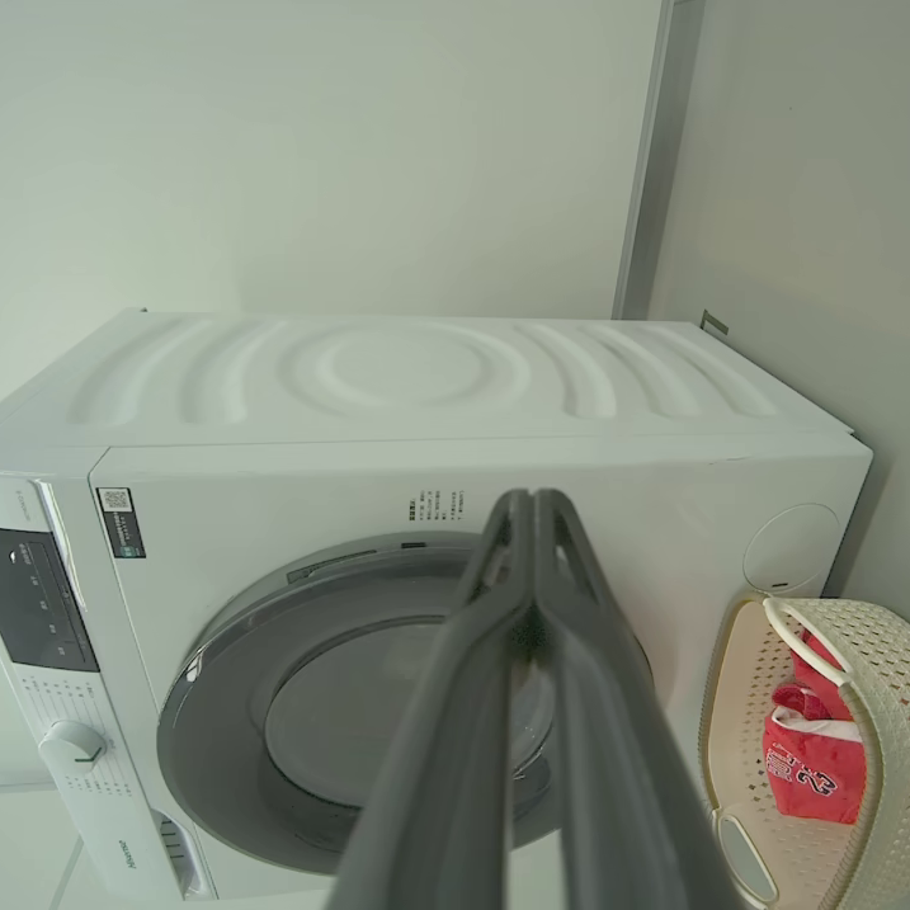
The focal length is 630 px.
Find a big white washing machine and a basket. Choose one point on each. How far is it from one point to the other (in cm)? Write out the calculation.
Big white washing machine: at (215, 499), depth ≈ 45.3 cm
Basket: at (807, 863), depth ≈ 57.5 cm
Gap across the image ≈ 60.9 cm
Depth gap = 57.5 − 45.3 = 12.2 cm
Distance = √(gap across the image² + depth gap²) = √(60.9² + 12.2²) = 62.1 cm
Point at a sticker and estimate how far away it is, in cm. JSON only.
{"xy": [119, 514], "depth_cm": 44.3}
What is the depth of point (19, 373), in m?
0.873
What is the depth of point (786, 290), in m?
0.696
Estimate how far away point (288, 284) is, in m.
0.885
